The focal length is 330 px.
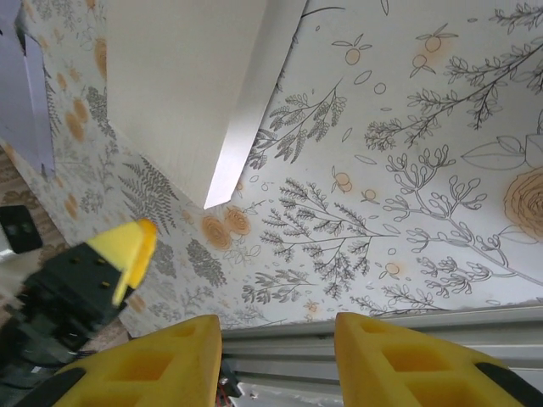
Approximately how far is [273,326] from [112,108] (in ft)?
0.851

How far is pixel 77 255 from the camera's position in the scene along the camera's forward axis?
0.238 meters

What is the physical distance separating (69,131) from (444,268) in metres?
0.467

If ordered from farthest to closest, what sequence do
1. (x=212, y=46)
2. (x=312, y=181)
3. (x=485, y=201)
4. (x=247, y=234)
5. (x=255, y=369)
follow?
(x=255, y=369)
(x=247, y=234)
(x=312, y=181)
(x=212, y=46)
(x=485, y=201)

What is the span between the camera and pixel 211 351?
0.082 m

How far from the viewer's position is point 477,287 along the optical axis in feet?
0.628

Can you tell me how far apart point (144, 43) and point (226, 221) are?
0.525ft

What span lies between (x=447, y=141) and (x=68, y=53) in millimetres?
384

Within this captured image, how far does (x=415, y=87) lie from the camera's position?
0.543ft

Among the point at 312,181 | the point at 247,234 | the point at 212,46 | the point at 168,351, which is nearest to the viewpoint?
the point at 168,351

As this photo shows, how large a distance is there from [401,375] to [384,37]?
0.158 metres

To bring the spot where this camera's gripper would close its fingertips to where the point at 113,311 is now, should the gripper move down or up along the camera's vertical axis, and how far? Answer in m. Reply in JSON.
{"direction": "down", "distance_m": 0.046}

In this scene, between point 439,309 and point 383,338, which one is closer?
point 383,338

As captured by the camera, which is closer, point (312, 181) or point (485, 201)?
point (485, 201)

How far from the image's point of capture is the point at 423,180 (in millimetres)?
183

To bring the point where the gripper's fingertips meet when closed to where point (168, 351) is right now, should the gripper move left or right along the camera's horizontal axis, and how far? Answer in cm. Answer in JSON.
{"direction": "left", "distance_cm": 2.4}

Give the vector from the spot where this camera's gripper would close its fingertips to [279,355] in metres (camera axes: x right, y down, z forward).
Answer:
(0.005, 0.132, 0.270)

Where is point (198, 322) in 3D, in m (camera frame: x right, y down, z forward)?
(-0.019, 0.030, 0.083)

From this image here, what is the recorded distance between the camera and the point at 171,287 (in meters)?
0.456

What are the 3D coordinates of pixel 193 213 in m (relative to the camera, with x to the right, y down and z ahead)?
(-0.083, 0.010, 0.341)

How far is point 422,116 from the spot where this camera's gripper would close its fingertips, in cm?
13.4

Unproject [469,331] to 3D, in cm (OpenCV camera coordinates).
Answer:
(12.4, 8.1, 20.7)

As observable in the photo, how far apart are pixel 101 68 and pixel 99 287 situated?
0.722 feet

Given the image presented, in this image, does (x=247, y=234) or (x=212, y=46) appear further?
(x=247, y=234)

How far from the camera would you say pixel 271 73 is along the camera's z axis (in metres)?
0.203

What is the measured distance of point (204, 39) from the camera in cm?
19.5

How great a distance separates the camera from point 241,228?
303 millimetres
